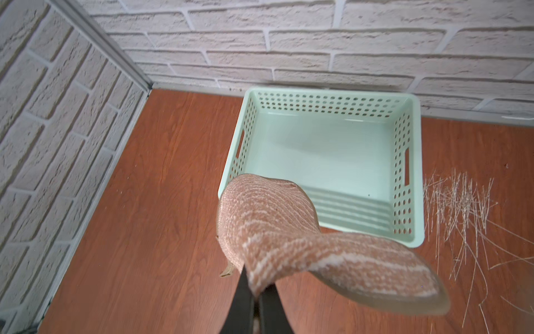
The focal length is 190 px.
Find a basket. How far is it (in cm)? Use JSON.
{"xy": [338, 142], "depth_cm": 43.6}
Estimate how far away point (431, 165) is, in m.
0.379
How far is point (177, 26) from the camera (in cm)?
39.4
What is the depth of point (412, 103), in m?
0.340
